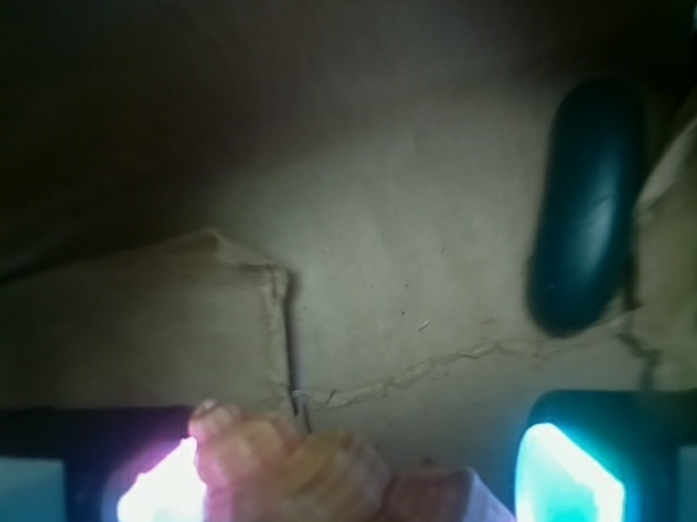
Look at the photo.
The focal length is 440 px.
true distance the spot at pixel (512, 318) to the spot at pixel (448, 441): 42 mm
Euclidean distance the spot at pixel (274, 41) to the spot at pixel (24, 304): 117 mm
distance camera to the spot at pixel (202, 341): 132 mm
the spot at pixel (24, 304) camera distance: 134 mm
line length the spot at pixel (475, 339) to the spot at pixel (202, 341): 84 mm
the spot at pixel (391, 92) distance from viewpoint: 139 mm
